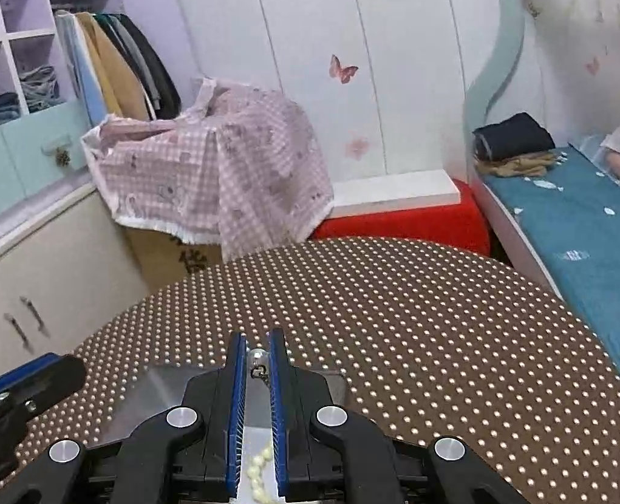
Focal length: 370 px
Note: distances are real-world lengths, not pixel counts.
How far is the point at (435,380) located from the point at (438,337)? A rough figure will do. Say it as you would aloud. fifty millimetres
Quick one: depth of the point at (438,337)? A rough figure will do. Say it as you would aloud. three hundred sixteen millimetres
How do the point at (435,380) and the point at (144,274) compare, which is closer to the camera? the point at (435,380)
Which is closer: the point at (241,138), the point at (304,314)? the point at (304,314)
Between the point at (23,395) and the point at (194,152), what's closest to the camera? the point at (23,395)
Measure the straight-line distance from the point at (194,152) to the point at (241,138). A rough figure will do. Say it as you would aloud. one hundred fifty-two millimetres
